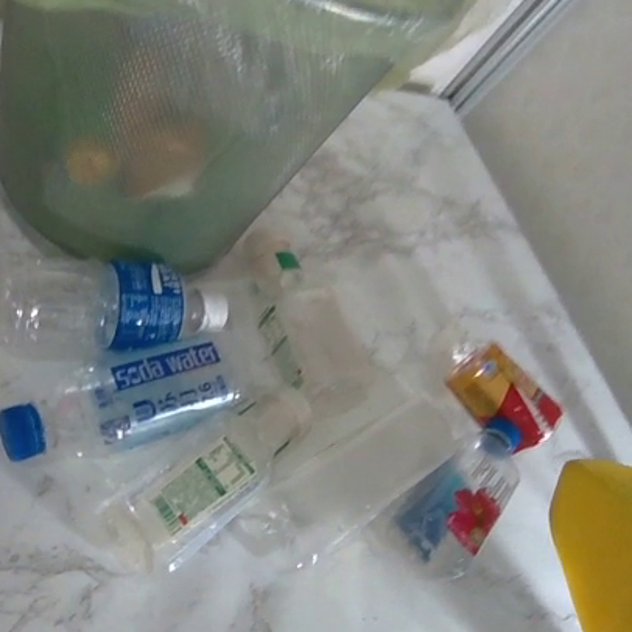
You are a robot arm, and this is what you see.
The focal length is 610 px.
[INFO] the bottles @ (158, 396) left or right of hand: Left
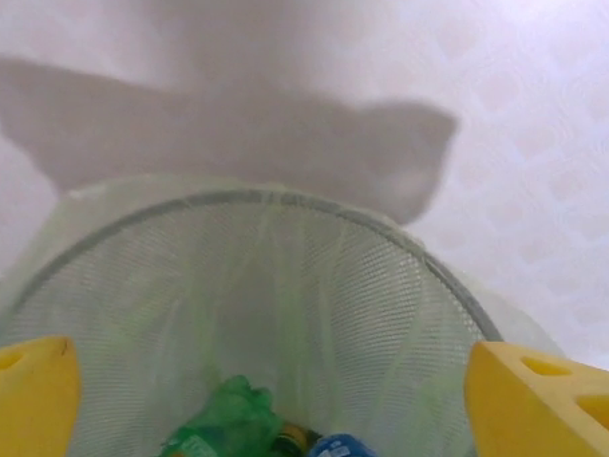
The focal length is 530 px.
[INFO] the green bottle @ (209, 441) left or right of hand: Left
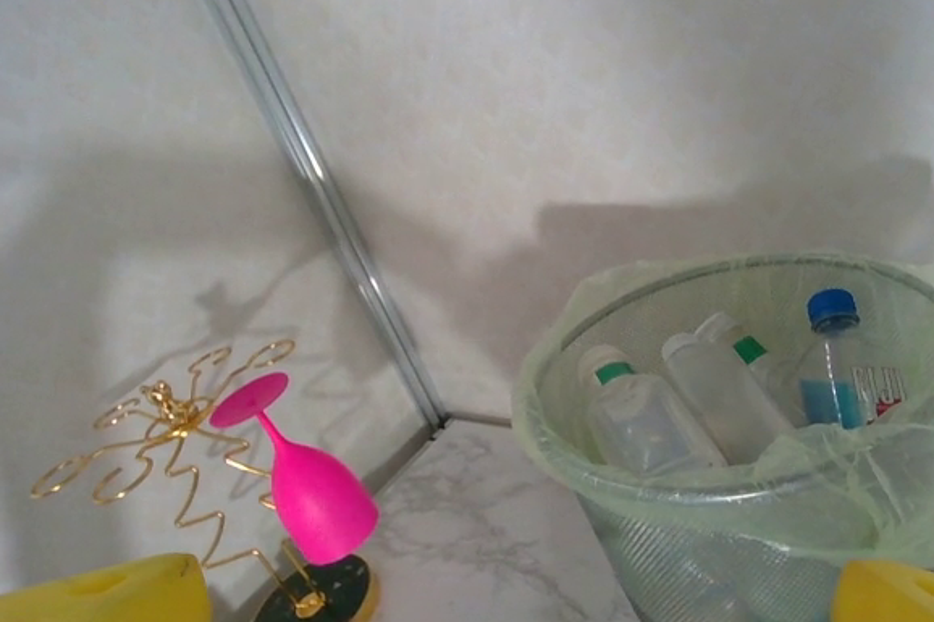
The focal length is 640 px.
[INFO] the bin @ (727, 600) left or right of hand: Right
